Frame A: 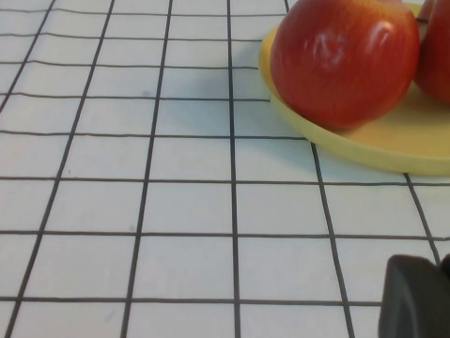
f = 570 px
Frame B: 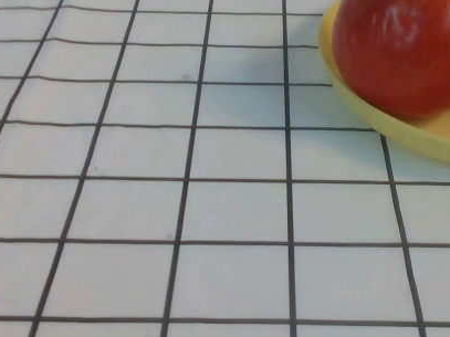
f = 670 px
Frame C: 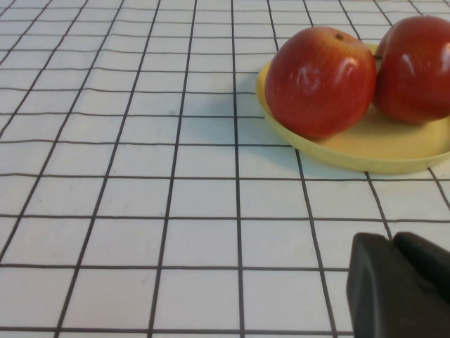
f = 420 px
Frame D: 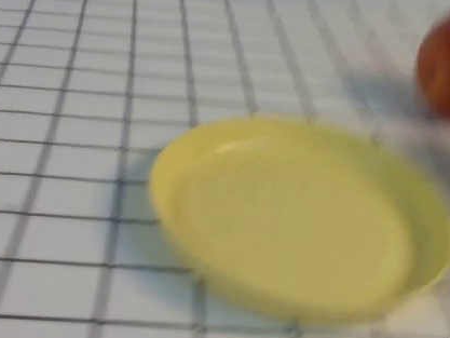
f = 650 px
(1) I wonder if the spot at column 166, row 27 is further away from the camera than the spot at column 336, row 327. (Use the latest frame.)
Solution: yes
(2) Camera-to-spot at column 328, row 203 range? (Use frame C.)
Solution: 29.6 cm
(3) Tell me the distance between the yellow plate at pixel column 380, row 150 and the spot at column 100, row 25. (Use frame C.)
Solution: 36.3 cm
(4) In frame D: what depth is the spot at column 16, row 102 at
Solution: 48.5 cm
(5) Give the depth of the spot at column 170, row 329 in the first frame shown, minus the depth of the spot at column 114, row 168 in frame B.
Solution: -8.1 cm
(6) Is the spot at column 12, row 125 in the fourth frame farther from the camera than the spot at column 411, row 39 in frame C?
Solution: yes
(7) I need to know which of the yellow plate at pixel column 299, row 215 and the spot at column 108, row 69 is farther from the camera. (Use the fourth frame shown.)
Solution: the spot at column 108, row 69
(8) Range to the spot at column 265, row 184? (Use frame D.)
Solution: 39.9 cm
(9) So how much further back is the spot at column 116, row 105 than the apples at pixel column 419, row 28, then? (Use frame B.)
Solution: 7.2 cm
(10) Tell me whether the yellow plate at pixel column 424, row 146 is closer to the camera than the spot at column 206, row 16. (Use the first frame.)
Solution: yes
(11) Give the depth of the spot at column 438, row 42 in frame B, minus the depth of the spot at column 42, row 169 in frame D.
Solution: -12.2 cm
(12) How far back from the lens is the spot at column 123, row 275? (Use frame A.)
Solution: 26.4 cm
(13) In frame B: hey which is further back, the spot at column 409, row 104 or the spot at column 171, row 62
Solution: the spot at column 171, row 62
